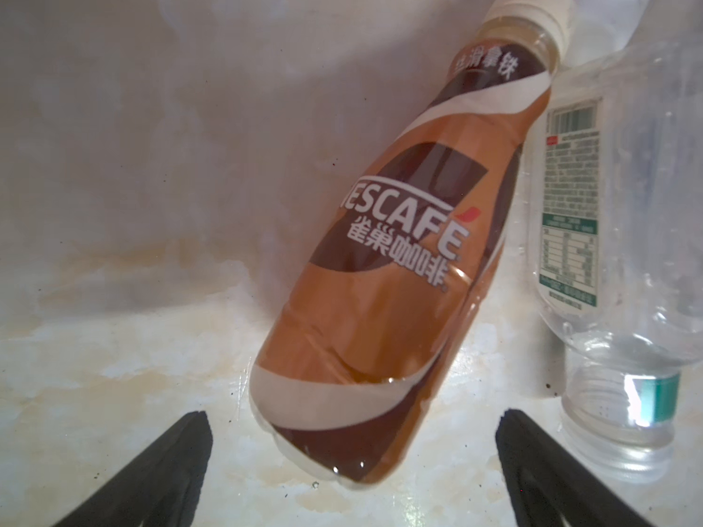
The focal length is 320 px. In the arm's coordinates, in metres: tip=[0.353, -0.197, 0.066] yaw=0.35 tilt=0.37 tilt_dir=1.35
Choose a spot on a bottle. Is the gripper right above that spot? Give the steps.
Bottle: pixel (366, 334)
Going straight down, the gripper lands at: (349, 432)
Error right in the image: about 0.004 m
Error up in the image: about 0.032 m
Image right, in the arm's axes = (cos(yaw), sin(yaw)) = (cos(0.35), sin(0.35)) = (0.939, 0.343)
Image up, in the arm's axes = (-sin(yaw), cos(yaw)) = (-0.343, 0.939)
Move = error right * image right + error up * image up = 0.004 * (0.939, 0.343) + 0.032 * (-0.343, 0.939) = (-0.007, 0.031) m
Goal = tip + move = (0.353, -0.197) + (-0.007, 0.031) = (0.346, -0.166) m
Distance to move = sqrt((-0.007)^2 + 0.031^2) = 0.032 m
Lined up (within 0.02 m)? 0.032 >= 0.02, so no
